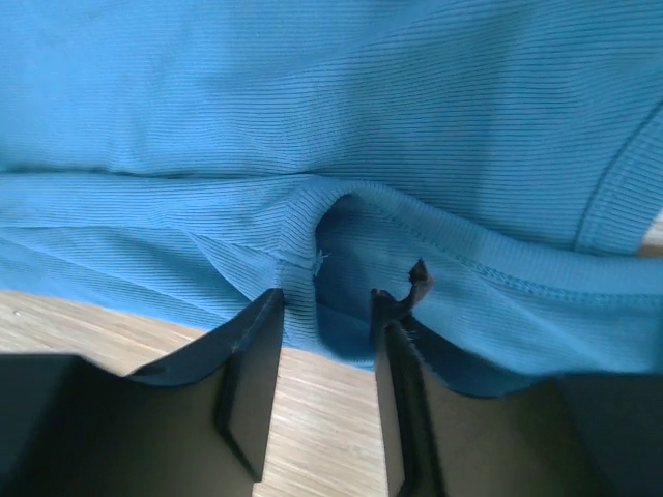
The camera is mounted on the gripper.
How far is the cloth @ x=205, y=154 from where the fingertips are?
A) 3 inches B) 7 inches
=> A)
